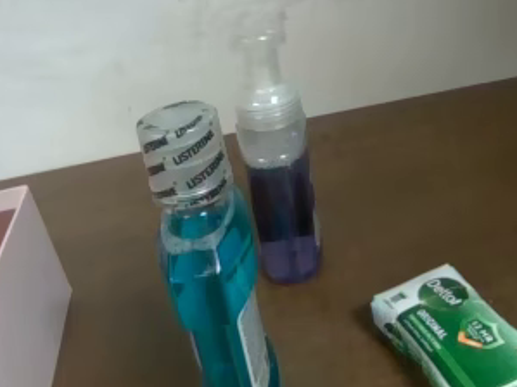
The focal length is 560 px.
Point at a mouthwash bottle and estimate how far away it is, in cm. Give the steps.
Location: (204, 239)
Edges: (172, 297), (255, 281)
Span in pixels = √((255 − 172)² + (297 − 281)²) = 85 px
True span ≈ 3.4 cm
Distance = focal length × true span / span in pixels = 560 × 3.4 / 85 = 22.4 cm
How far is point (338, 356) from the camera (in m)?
0.323
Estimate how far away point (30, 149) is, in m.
0.623
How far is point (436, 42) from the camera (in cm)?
59.7
